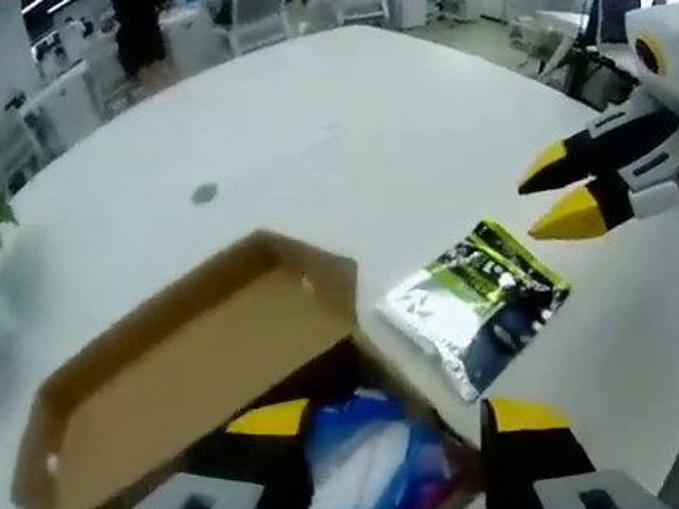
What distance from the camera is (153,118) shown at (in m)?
0.64

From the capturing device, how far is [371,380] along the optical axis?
0.20m

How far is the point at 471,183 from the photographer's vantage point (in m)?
0.38

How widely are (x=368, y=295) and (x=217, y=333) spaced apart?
139mm

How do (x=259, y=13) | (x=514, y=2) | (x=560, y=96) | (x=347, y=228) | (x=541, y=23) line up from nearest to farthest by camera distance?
(x=347, y=228) → (x=560, y=96) → (x=541, y=23) → (x=259, y=13) → (x=514, y=2)

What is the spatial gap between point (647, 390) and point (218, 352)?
1.251 ft

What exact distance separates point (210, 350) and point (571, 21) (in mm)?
2366

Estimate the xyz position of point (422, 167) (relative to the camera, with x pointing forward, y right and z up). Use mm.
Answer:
(410, 103, 111)

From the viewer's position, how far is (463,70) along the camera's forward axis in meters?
0.62

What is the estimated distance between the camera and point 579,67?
62.5cm

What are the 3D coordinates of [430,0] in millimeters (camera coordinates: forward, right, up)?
(3409, 1029, 3374)

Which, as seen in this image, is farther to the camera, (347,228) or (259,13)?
(259,13)

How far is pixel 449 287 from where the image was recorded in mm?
294

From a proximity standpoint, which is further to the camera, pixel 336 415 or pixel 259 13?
pixel 259 13

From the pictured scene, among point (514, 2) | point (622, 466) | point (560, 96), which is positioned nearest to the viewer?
point (622, 466)

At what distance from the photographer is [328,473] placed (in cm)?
17.2

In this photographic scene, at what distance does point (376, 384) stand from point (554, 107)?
61.1 centimetres

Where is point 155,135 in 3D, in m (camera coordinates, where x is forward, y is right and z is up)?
(0.579, -0.384, 0.232)

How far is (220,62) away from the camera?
7.915 feet

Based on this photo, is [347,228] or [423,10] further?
[423,10]

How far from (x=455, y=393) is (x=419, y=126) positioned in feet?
1.28

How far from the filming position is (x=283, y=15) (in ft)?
6.90

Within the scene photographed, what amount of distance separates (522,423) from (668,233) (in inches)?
17.50
